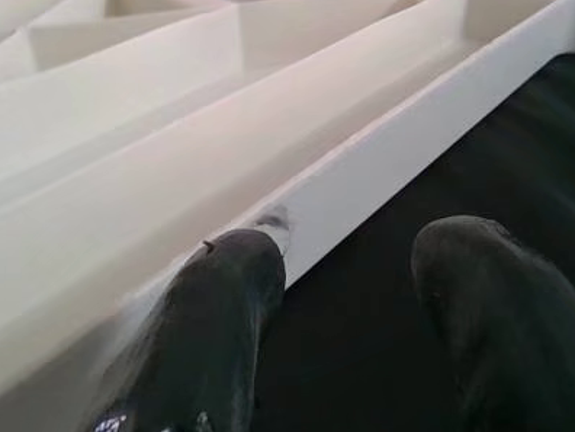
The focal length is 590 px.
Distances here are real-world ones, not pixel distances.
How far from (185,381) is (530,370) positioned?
37 millimetres

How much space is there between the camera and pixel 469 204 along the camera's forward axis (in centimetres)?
20.0

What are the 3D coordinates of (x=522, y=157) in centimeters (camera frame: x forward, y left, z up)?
(22.0, -8.9, 2.2)

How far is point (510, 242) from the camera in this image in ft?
0.276

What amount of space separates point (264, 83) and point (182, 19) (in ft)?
0.249

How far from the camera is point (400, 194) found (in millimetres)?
207

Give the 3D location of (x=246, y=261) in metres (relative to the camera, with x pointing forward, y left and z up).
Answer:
(0.087, 0.006, -0.006)

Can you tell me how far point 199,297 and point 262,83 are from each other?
0.136 meters

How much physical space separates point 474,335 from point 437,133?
152mm

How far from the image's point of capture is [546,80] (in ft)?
0.889

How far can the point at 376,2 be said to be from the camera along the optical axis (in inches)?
10.84

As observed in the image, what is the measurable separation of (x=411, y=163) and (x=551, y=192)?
4.9 cm

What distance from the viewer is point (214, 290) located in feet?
0.248

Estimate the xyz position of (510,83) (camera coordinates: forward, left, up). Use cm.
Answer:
(25.1, -9.7, 5.8)

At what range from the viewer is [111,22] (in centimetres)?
23.7

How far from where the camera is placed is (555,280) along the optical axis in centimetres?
7.3

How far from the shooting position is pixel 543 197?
0.652 feet

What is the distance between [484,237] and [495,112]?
18.0 centimetres
